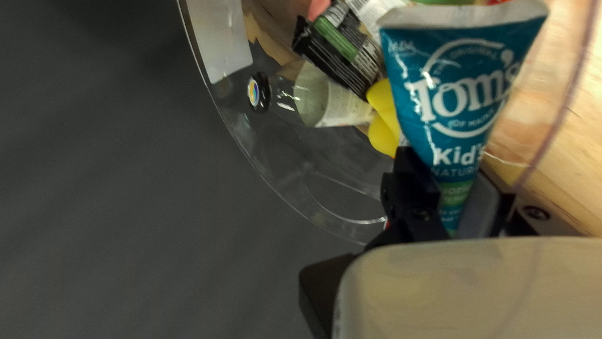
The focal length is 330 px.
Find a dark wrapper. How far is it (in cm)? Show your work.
Position in the image: (342, 47)
Opposite edges: (313, 22), (381, 72)
Size in pixels = sqrt((381 - 313)**2 + (72 - 22)**2) = 84 px
True size ~ 8.9 cm
Depth = focal length * true size / size in pixels = 330 * 8.9 / 84 = 35.0 cm
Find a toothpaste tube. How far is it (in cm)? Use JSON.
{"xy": [464, 88], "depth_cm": 10.8}
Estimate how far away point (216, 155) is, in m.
0.488
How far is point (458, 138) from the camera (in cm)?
11.8
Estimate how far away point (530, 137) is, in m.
0.412
